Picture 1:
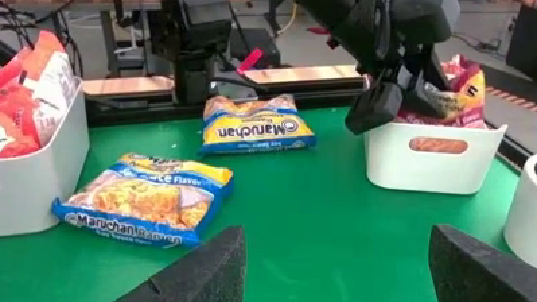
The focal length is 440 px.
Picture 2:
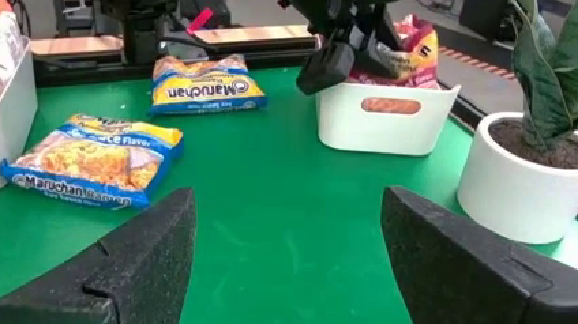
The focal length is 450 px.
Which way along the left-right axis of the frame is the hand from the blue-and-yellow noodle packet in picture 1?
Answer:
right
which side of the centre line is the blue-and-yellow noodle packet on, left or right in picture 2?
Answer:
left
